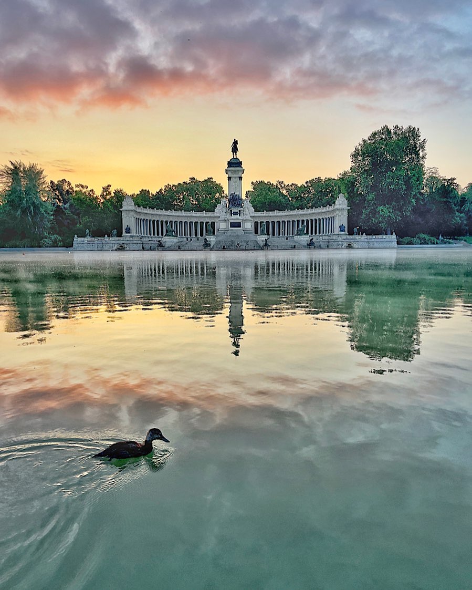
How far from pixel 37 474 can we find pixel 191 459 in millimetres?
1388

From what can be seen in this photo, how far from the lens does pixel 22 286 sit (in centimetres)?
1859

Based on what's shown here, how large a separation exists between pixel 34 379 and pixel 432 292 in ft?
44.1

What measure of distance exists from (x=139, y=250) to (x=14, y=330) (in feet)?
197

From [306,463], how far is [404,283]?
16.0 meters

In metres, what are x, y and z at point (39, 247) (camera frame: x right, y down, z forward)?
(-33.86, -8.15, 78.75)

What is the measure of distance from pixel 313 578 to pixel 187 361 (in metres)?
4.80

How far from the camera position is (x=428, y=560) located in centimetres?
307

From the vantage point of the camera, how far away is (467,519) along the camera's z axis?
345cm

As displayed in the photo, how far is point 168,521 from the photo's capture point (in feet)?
11.4

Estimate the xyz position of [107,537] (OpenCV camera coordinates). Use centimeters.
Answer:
(-93, 176, 332)

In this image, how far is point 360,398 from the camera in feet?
18.9

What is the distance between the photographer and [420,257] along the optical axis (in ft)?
136

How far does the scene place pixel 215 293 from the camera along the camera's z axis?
15.7 m

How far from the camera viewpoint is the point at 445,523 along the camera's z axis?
135 inches

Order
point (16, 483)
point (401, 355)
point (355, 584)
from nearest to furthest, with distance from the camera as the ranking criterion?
point (355, 584), point (16, 483), point (401, 355)

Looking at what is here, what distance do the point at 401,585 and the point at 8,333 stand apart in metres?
9.10

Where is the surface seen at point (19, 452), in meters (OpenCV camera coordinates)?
(-2.12, 1.53, 4.46)

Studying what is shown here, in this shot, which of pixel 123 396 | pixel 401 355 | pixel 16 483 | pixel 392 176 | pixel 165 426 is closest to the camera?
pixel 16 483

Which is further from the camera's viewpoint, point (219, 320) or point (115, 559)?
point (219, 320)

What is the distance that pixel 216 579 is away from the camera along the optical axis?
2.93 meters

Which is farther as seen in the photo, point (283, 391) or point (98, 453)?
point (283, 391)

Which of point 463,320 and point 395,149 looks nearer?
point 463,320
